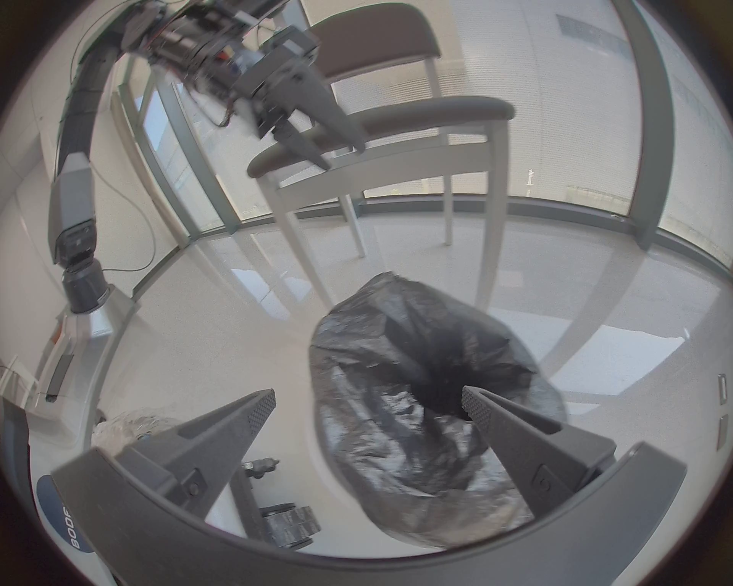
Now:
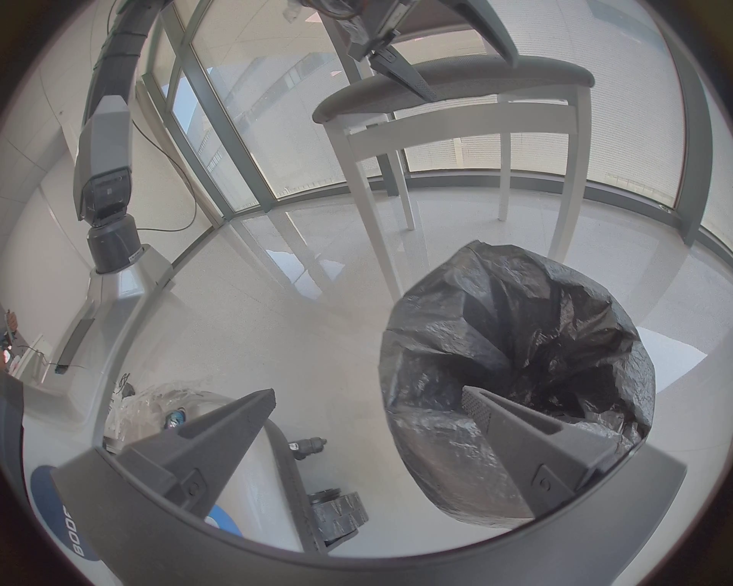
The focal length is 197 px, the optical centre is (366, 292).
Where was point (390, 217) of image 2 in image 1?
[347, 242]
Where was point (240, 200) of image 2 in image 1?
[205, 220]
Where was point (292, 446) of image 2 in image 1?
[247, 466]
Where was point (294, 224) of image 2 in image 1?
[259, 246]
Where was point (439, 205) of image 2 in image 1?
[391, 230]
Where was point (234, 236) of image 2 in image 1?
[200, 256]
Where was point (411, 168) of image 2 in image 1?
[367, 195]
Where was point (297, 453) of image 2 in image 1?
[252, 471]
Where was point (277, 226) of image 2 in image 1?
[242, 247]
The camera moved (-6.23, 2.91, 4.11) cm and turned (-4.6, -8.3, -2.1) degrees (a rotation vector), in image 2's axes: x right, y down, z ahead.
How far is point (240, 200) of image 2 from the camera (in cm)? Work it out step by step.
Same point in image 1: (205, 220)
Lens distortion: too large to triangulate
Depth ≈ 207.9 cm
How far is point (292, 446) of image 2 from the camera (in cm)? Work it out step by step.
Same point in image 1: (247, 466)
Lens distortion: too large to triangulate
Depth ≈ 23.9 cm
